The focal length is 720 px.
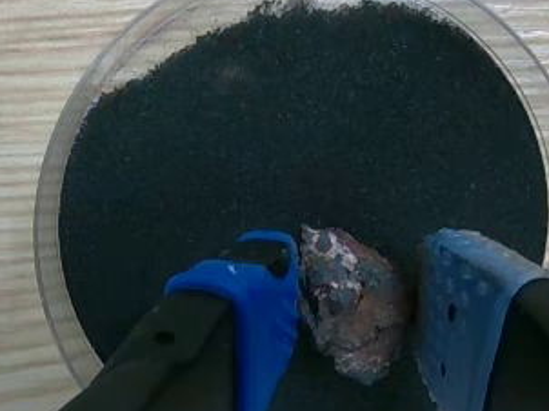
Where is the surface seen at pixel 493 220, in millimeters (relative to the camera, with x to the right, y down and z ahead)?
(39, 3, 126)

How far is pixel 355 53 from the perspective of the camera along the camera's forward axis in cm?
12.1

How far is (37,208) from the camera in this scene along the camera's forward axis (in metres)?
0.122

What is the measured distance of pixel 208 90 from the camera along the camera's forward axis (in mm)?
120

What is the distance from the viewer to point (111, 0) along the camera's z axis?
119mm

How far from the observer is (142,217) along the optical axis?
0.399ft

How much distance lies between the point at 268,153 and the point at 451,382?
0.054 metres

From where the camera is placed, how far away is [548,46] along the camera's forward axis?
12.5 cm

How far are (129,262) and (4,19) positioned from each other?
1.72 inches

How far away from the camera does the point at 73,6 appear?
0.388ft

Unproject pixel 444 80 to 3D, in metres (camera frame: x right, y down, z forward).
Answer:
(0.029, -0.021, 0.123)

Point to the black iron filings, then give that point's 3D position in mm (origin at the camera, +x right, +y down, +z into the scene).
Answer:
(309, 111), at (6, -15, 122)

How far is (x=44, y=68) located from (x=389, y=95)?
57 mm

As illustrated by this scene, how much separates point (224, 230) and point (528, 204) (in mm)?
54

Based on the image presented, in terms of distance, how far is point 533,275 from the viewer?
11.2 cm

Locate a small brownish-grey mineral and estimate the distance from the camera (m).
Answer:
(351, 299), 0.138 m
